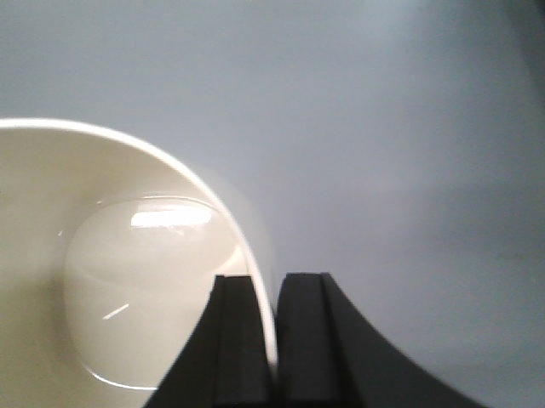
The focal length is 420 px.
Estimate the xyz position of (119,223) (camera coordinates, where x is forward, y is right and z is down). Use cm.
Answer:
(16.7, -6.0, 1.3)

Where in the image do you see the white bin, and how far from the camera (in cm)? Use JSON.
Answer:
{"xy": [129, 281], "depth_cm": 16.9}

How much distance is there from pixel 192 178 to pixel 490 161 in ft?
4.421

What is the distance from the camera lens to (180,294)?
0.169 m

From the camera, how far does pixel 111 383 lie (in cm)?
16.3

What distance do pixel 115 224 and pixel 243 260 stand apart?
5.4cm

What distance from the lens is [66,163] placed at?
0.465 feet

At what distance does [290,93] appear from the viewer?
141.1 cm

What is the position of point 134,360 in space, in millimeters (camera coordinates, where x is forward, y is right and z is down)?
(165, -53, 67)

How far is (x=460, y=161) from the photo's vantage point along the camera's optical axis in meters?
1.318

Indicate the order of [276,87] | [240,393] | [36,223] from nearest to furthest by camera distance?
[240,393] → [36,223] → [276,87]

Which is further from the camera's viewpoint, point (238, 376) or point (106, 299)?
point (106, 299)

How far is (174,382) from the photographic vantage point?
0.244ft

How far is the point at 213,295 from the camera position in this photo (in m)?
0.104

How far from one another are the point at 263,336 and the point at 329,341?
1.4 cm

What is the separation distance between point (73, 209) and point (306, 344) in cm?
11.4

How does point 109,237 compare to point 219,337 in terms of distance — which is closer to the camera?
point 219,337

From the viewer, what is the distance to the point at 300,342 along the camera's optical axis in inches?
3.49
